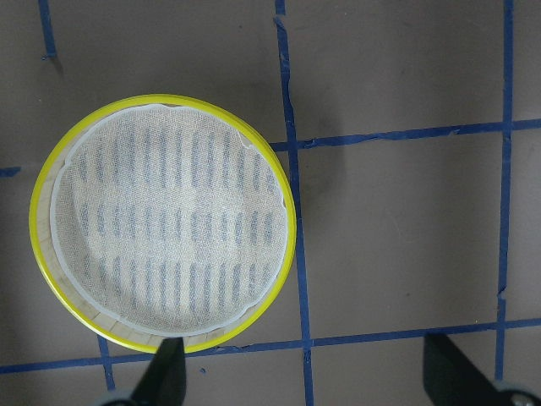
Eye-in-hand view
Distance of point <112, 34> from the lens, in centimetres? about 40.6 centimetres
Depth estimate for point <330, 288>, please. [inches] about 18.2 inches
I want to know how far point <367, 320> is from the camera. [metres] about 0.470 metres
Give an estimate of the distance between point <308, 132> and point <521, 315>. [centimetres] about 33.8 centimetres
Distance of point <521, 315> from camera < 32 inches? yes
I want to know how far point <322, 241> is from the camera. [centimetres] about 45.1 centimetres
